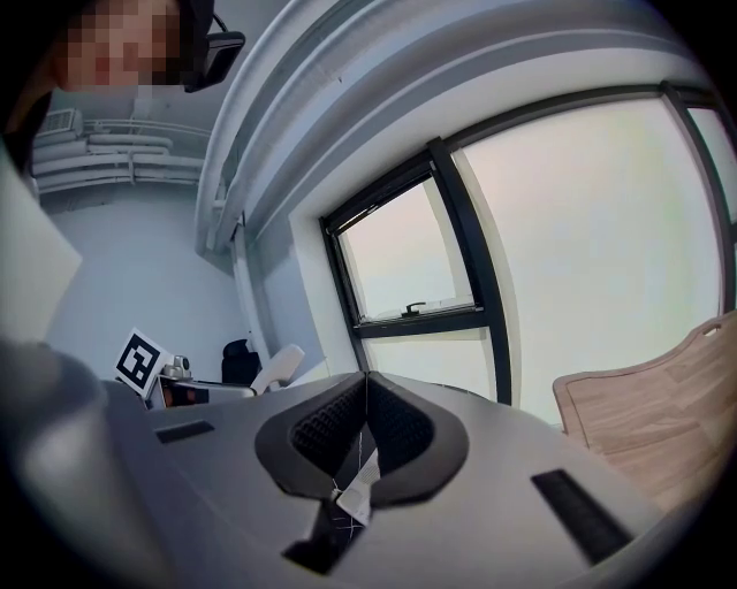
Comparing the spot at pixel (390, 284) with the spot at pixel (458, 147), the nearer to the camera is the spot at pixel (458, 147).
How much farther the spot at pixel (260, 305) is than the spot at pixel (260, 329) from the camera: 0.23 metres.
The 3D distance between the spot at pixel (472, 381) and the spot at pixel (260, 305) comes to 1.84 metres.
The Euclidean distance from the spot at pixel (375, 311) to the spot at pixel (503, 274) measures 0.80 metres.
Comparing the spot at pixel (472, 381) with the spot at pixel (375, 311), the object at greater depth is the spot at pixel (375, 311).
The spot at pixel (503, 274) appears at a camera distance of 0.70 metres.
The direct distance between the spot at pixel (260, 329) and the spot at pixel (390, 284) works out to 1.14 metres.
